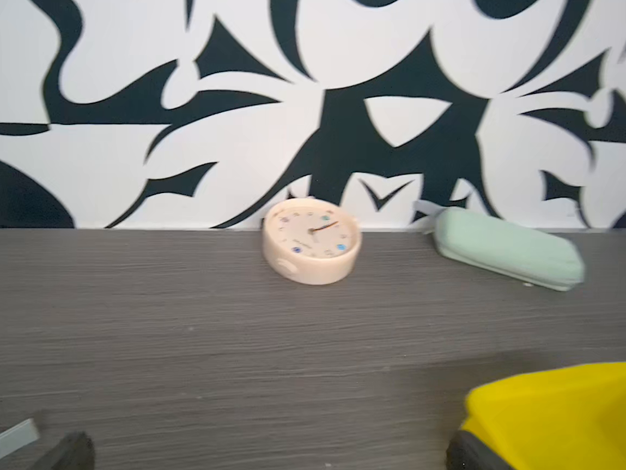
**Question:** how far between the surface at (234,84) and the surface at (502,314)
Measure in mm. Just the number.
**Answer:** 428

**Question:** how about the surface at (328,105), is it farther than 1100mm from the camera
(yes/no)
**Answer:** No

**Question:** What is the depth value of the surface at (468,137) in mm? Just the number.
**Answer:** 571

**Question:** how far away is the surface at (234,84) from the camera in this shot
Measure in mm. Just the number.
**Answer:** 443

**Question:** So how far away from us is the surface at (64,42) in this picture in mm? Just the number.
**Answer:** 371

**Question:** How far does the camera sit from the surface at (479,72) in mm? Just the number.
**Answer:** 521

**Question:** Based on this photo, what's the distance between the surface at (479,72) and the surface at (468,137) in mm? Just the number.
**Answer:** 83

